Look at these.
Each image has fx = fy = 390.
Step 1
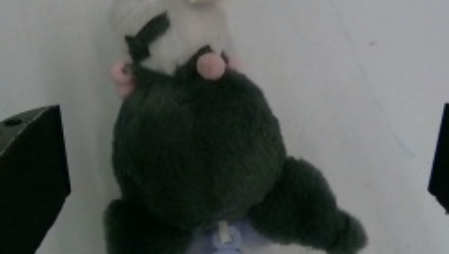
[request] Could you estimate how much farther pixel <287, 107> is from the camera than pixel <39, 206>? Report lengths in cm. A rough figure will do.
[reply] 11
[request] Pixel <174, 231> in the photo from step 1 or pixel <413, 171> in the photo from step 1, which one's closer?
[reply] pixel <174, 231> in the photo from step 1
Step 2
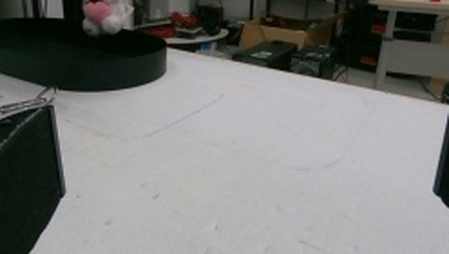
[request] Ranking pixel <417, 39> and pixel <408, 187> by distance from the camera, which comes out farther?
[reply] pixel <417, 39>
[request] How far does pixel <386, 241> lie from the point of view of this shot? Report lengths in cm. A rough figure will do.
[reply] 20
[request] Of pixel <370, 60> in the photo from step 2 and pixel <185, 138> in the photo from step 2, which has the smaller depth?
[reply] pixel <185, 138> in the photo from step 2
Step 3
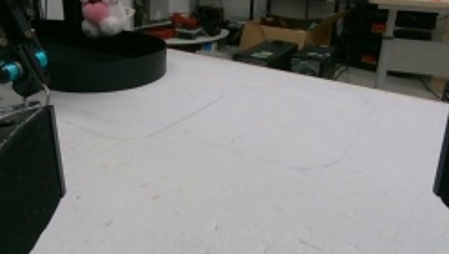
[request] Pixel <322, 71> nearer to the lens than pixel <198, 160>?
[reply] no
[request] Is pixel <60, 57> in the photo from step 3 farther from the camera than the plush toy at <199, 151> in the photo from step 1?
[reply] yes
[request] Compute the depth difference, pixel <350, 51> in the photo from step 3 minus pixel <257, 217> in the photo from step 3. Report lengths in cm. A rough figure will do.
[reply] 248
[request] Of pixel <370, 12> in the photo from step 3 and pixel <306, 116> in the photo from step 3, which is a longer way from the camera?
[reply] pixel <370, 12> in the photo from step 3
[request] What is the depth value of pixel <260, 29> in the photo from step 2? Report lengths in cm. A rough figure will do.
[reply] 252
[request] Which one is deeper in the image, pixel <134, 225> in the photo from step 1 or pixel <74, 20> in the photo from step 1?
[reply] pixel <74, 20> in the photo from step 1
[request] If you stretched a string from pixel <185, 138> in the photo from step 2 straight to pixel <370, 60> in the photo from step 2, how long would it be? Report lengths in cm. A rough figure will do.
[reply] 263
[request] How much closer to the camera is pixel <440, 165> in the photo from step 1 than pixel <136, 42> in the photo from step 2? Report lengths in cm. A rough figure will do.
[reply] 41
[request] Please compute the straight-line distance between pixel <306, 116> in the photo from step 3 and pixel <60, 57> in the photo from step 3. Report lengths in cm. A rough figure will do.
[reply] 33
